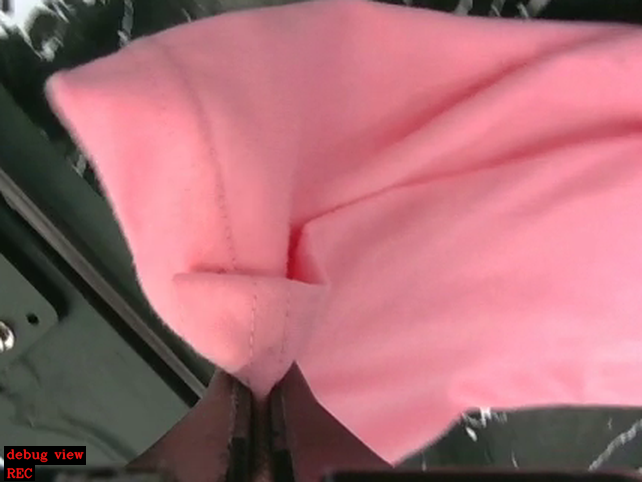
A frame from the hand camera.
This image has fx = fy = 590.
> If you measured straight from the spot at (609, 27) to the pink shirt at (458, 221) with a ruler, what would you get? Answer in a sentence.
The distance is about 7.9 centimeters.
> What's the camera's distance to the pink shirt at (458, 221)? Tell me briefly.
22.3 centimeters from the camera.
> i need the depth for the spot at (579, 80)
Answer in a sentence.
It's about 20.7 centimeters away.
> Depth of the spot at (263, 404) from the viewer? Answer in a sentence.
The camera is 10.5 centimeters from the spot at (263, 404).
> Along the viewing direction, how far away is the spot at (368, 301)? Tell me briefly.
22.7 centimeters from the camera.
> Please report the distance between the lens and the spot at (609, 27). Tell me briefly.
Roughly 20.9 centimeters from the viewpoint.
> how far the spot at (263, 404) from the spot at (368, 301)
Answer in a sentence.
They're about 12.6 centimeters apart.
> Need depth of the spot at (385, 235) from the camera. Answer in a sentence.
I'd estimate 22.0 centimeters.
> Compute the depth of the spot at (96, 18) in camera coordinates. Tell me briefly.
Approximately 23.0 centimeters.
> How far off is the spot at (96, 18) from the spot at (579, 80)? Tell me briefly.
Best guess: 17.8 centimeters.
